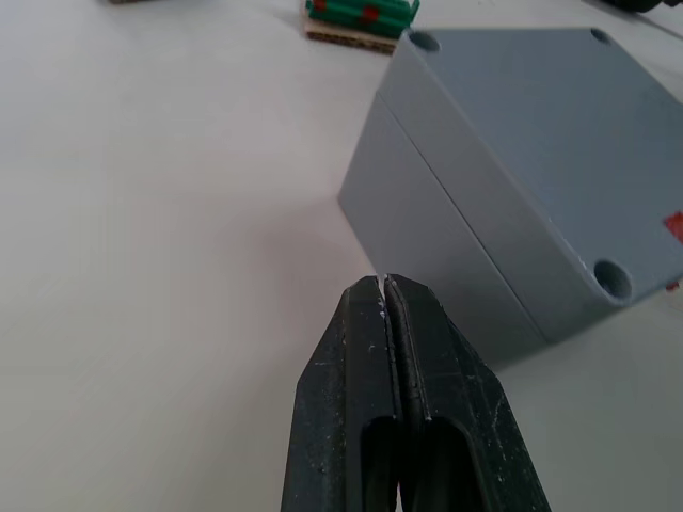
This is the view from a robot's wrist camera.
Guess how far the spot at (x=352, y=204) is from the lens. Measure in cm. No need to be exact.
13 cm

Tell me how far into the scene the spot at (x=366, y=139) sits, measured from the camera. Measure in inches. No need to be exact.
4 in

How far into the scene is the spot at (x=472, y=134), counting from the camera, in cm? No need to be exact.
8 cm

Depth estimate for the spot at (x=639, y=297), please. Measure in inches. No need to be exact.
3 in

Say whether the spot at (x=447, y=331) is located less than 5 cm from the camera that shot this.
no

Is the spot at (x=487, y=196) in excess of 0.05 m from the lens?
yes

